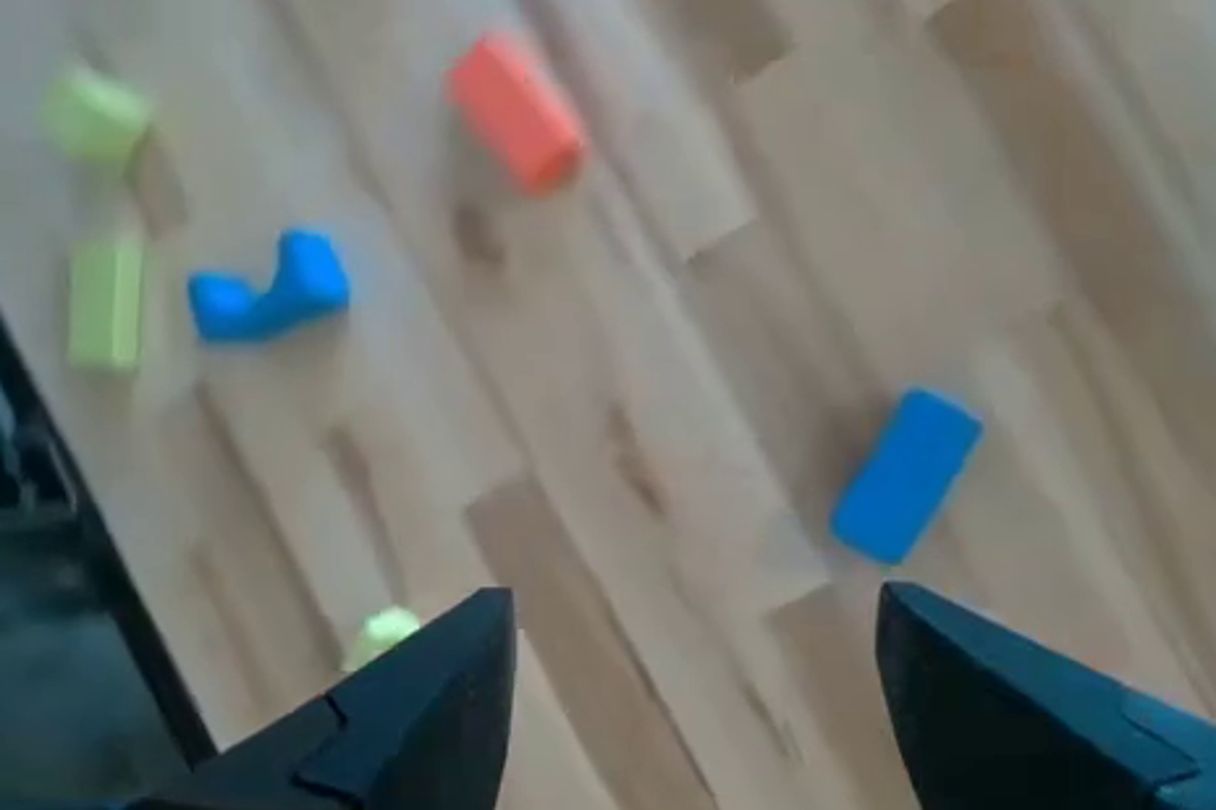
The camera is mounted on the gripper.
Question: The blue block: how wide, in centimetres?
Answer: 3.2 centimeters.

Question: How long is the blue block please, in centimetres?
Answer: 6.6 centimeters.

